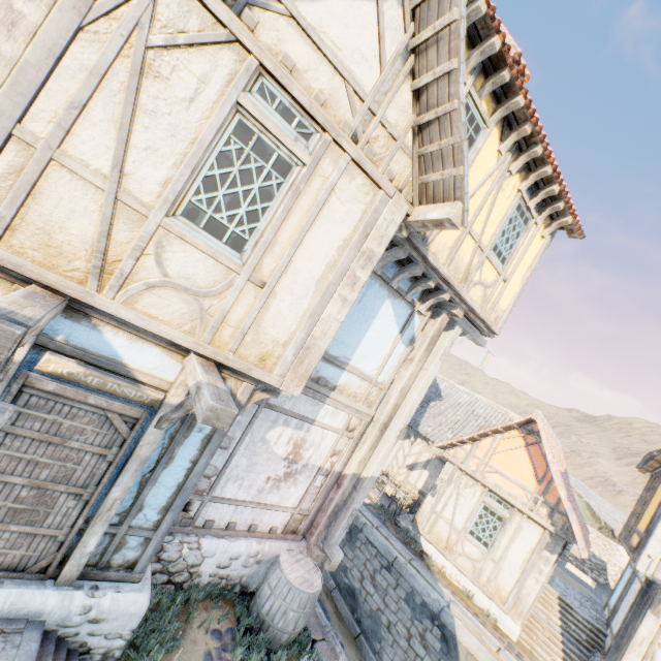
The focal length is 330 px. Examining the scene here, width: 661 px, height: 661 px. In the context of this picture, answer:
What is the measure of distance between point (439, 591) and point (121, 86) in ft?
43.1

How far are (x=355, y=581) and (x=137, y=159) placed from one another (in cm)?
1338

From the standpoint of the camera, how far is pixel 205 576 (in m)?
5.64

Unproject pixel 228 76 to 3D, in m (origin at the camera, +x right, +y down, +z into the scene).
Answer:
(-0.99, -2.46, 3.21)

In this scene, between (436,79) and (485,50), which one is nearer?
(436,79)

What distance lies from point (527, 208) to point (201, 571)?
922cm

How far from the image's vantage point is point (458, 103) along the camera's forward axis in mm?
3889

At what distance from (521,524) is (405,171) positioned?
1177 centimetres

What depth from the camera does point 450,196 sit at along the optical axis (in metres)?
4.33

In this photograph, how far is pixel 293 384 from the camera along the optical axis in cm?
437

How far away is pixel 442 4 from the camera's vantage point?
3754 millimetres

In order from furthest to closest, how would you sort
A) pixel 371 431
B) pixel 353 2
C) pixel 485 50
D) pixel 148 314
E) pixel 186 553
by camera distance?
pixel 371 431, pixel 186 553, pixel 485 50, pixel 353 2, pixel 148 314

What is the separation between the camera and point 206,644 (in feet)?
16.3

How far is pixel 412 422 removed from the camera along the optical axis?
1623cm

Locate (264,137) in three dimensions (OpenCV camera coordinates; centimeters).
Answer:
(-69, -203, 349)

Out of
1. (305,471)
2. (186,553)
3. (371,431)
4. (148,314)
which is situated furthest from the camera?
(371,431)

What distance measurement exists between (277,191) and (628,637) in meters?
13.5

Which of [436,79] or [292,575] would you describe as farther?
[292,575]

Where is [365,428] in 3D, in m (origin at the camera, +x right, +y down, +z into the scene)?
(0.73, 2.07, 7.00)

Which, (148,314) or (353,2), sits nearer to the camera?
(148,314)

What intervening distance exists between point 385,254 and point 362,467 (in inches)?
175

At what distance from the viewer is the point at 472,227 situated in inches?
244

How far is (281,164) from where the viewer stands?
143 inches
